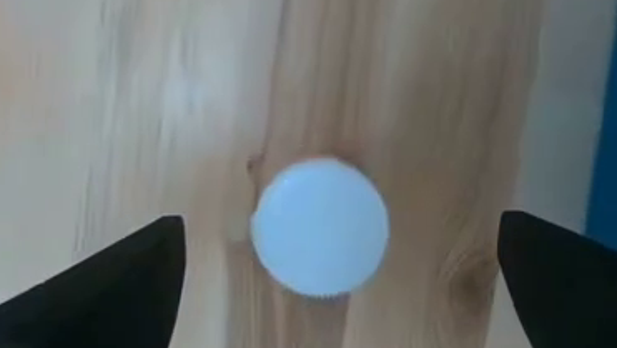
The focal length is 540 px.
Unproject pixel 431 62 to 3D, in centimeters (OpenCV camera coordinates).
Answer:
(3.6, -3.3, 15.7)

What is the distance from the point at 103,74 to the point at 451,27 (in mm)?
104

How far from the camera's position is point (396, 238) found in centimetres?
16.4

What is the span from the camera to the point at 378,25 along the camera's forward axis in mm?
156

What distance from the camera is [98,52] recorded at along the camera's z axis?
0.16m

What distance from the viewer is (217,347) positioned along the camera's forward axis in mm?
168

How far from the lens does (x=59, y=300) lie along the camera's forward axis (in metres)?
0.07

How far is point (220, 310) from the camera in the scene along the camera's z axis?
16.7 centimetres

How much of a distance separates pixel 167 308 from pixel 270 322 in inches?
2.98

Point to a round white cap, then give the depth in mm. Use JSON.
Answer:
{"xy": [318, 225], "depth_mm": 99}

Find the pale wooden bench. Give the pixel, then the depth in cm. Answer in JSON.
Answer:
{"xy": [170, 57], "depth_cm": 15.7}

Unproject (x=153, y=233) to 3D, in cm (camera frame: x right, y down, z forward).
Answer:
(-2.8, 1.1, 9.5)

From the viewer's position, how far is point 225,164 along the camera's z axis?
16.1cm

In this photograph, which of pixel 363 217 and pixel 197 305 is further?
pixel 197 305

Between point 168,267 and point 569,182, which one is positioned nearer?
point 168,267

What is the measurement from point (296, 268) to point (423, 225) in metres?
0.07

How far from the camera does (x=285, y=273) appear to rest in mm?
100

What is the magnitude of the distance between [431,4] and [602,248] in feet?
0.30
